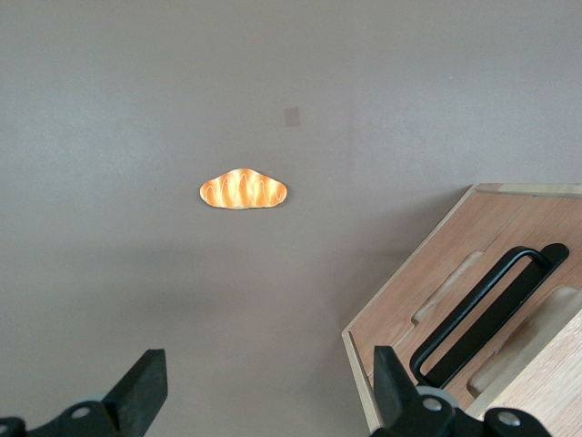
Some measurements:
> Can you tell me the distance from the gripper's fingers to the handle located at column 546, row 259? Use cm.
It measures 29.3 cm.
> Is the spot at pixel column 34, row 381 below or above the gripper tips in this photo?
In the photo, the spot at pixel column 34, row 381 is below the gripper tips.
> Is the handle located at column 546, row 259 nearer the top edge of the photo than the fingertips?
Yes.
